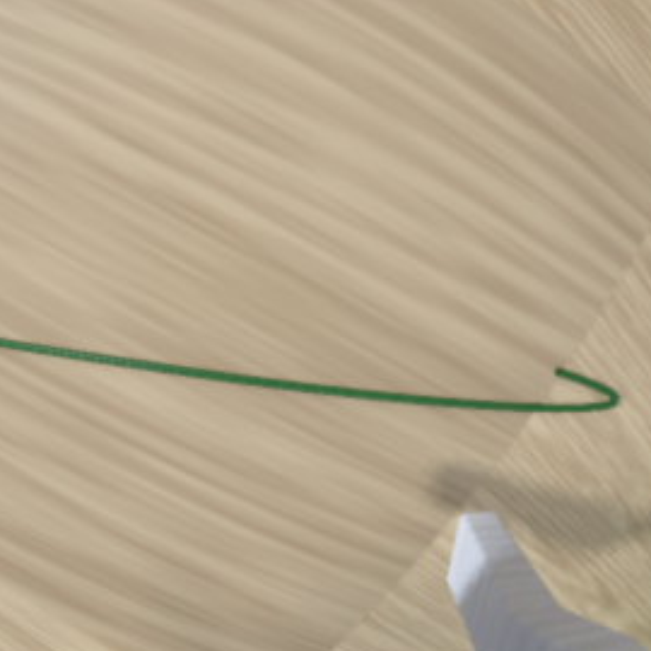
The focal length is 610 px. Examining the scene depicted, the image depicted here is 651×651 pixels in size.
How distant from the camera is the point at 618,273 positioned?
20.4cm

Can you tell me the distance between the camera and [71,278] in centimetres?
18.7

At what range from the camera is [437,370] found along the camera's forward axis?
208 mm

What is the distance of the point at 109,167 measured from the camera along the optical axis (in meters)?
0.18

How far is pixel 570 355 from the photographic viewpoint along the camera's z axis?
0.21 m

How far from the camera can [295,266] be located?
193 millimetres

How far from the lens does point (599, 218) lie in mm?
197

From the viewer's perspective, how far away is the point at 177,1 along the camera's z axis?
164 millimetres

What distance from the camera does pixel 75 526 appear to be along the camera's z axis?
0.22 meters

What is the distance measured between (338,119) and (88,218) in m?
0.09

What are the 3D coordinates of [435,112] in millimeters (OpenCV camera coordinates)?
(36, -66, 181)

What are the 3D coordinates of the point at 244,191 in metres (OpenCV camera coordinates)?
(-0.025, -0.041, 0.184)

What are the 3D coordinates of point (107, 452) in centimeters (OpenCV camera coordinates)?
(-7.8, 4.7, 20.8)
